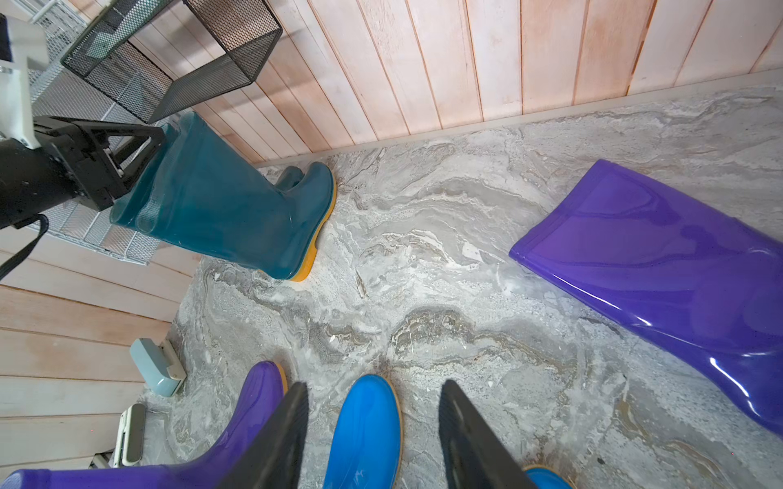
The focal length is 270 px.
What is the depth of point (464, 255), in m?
0.40
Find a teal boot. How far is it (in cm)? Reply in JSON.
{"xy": [365, 452], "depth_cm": 32.1}
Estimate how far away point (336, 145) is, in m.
0.66
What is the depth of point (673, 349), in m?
0.25
